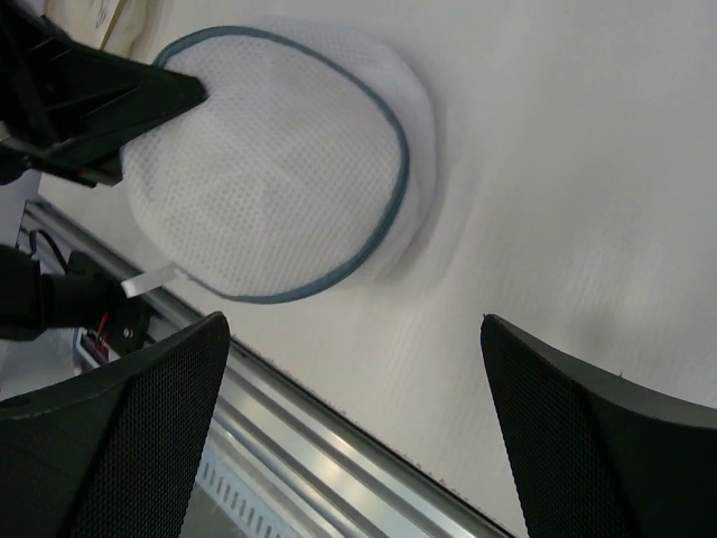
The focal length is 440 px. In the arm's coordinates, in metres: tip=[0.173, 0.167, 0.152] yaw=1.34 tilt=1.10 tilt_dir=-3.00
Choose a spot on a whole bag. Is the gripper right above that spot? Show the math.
Whole bag: at (269, 168)
Going straight down, the gripper lands at: (489, 319)
Offset right in the picture: about -0.085 m
Offset up in the picture: about 0.081 m
Picture right, in the arm's axes = (cos(yaw), sin(yaw)) = (cos(1.34), sin(1.34)) = (0.229, 0.973)
Picture up, in the arm's axes = (-sin(yaw), cos(yaw)) = (-0.973, 0.229)
Move = offset right * picture right + offset up * picture up = -0.085 * (0.229, 0.973) + 0.081 * (-0.973, 0.229) = (-0.098, -0.064) m
Goal = tip + move = (0.173, 0.167) + (-0.098, -0.064) = (0.075, 0.103) m
Length of the move = sqrt((-0.098)^2 + (-0.064)^2) = 0.117 m
Lined up (within 0.02 m)? 0.117 >= 0.02, so no
